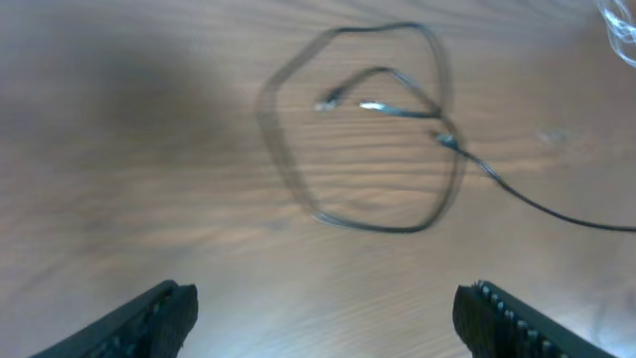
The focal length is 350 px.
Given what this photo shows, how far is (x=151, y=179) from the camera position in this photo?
263mm

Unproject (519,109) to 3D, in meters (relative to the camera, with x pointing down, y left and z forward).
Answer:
(-0.094, -0.271, 0.453)

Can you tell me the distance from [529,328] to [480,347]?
0.083 ft

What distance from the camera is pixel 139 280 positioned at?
9.61 inches

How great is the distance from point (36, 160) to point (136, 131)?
6.5cm

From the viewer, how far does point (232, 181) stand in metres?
0.29

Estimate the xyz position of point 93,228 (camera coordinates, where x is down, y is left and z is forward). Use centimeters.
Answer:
(3.4, 15.5, 24.1)

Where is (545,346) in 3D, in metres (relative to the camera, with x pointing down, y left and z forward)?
(0.032, -0.043, 0.063)

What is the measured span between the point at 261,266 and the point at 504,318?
222 millimetres

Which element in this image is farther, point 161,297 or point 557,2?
point 557,2

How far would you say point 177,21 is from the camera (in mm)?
302

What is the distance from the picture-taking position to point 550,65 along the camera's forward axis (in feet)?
1.67

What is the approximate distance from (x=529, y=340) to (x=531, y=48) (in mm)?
560

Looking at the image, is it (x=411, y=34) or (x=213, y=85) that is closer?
(x=213, y=85)

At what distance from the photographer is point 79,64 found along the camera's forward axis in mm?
264

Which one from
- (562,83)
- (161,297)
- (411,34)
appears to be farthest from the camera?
(562,83)

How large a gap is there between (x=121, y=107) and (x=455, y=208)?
1.074 ft

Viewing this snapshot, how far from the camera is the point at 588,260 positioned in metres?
0.43

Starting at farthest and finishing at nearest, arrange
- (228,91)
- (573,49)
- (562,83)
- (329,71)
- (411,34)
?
(573,49) → (562,83) → (411,34) → (329,71) → (228,91)

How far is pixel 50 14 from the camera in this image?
0.871 ft

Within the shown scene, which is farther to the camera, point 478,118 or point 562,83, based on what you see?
point 562,83

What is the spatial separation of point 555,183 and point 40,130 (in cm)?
54.7

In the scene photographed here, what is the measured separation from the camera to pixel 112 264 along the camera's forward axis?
0.789ft
